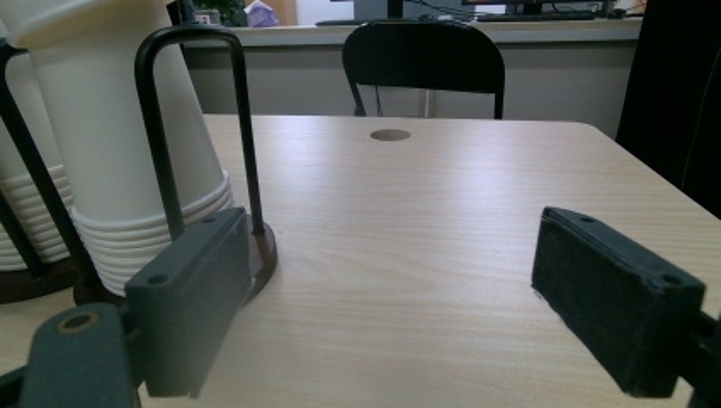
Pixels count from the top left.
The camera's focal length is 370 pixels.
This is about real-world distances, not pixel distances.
Measure pixel (x=476, y=179) to pixel (x=509, y=28), straight line. Answer in a sentence.
Answer: As the crow flies, pixel (x=476, y=179) to pixel (x=509, y=28) is 127.5 centimeters.
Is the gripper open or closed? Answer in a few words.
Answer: It is open.
Which of these two is further from the camera: the holder @ (x=250, y=147), pixel (x=476, y=179)? Answer in a sentence.
Answer: Seen from the camera, of the holder @ (x=250, y=147) and pixel (x=476, y=179) the further one is pixel (x=476, y=179).
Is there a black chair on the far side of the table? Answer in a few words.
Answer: Yes, there is.
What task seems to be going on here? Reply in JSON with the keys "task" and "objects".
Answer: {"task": "probably handling stacked paper cups on a table", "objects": ["white cups", "dark cup holders"]}
Which lies at a shorter distance from the camera: pixel (x=596, y=111) or pixel (x=466, y=53)? Answer in a sentence.
Answer: Between pixel (x=596, y=111) and pixel (x=466, y=53), the one more in the foreground is pixel (x=466, y=53).
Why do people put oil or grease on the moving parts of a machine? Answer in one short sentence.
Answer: It reduces friction and wear between the parts.
